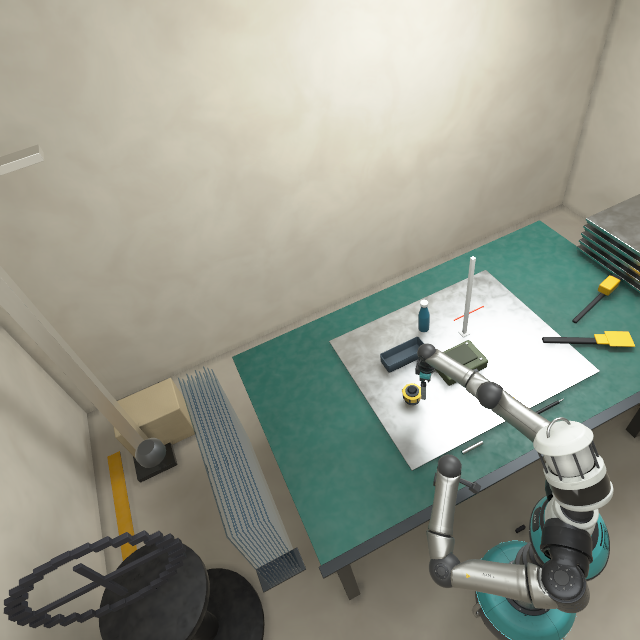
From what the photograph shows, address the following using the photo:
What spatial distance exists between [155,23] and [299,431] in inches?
69.91

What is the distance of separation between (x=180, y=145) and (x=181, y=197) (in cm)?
27.3

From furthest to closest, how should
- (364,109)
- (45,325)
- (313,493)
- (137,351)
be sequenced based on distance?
(137,351), (364,109), (45,325), (313,493)

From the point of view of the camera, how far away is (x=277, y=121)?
2433 millimetres

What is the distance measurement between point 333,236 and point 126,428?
166.6 cm

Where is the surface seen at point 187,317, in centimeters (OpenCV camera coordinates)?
(-83.3, -1.6, 301.0)

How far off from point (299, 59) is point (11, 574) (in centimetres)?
246.0

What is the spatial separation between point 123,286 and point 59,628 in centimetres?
161.1

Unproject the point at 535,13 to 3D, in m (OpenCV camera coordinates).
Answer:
(1.195, -1.699, 2.654)

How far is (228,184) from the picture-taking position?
2.544m

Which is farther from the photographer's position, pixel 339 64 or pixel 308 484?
pixel 339 64

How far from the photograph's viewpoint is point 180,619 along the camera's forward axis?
1.671 metres

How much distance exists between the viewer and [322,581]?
2.300 meters

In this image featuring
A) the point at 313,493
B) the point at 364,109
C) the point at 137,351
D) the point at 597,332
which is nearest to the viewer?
the point at 313,493

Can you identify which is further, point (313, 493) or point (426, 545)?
point (426, 545)

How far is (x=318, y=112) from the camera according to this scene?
2495mm

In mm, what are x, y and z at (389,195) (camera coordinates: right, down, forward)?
(444, -795, 3059)

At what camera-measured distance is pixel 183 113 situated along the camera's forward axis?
7.282ft

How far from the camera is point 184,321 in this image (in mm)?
3020

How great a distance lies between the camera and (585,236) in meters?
2.355

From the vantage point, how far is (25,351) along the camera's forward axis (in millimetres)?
2676

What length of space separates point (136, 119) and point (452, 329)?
5.667ft

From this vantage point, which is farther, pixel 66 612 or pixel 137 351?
pixel 137 351
